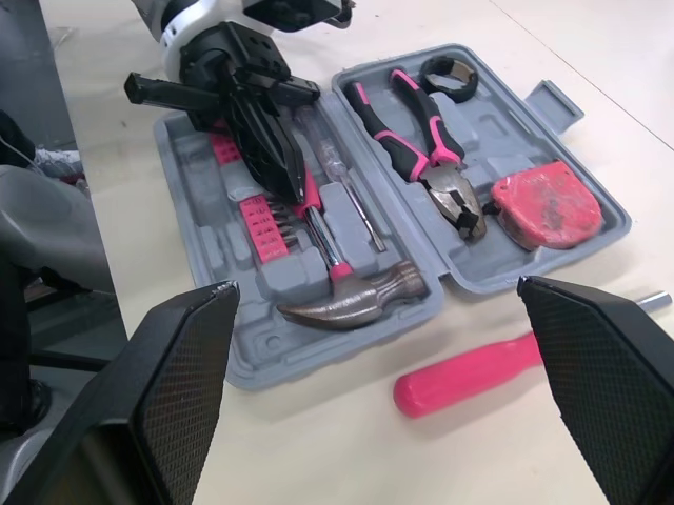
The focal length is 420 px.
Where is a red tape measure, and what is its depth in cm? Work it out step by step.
Location: (547, 206)
Endpoints: (502, 227), (589, 191)
Apparent span = sqrt((589 - 502)^2 + (227 - 191)^2) = 94 px
Physical span ≈ 5.9 cm
Distance from the camera = focal length * physical span / apparent span = 420 * 5.9 / 94 = 26.4 cm
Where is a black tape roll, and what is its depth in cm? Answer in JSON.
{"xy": [453, 77], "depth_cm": 32.7}
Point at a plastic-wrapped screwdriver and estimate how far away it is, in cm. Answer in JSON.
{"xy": [343, 188], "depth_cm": 25.8}
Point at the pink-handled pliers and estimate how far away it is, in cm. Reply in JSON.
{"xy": [444, 141], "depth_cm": 27.4}
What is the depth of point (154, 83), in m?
0.215
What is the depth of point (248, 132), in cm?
23.2
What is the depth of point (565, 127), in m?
0.276
